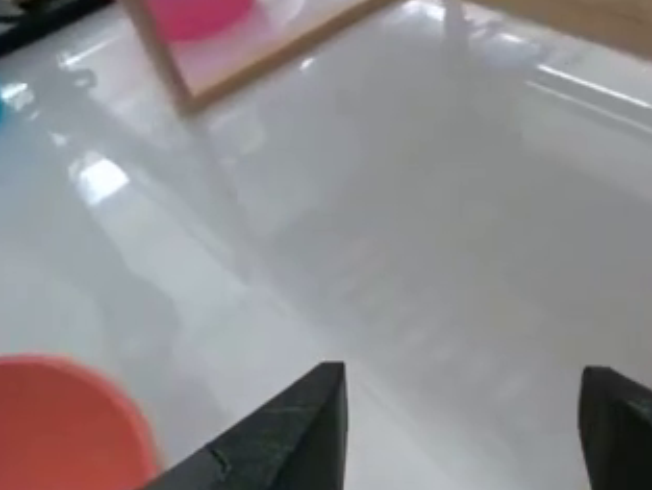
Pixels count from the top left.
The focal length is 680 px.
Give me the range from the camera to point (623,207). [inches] about 12.7 inches
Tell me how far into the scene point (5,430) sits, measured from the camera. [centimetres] about 25.8 centimetres
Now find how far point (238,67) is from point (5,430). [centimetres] about 32.2 centimetres
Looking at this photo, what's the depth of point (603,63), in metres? about 0.414 metres
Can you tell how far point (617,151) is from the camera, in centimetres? about 35.3 centimetres
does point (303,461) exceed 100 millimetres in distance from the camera no
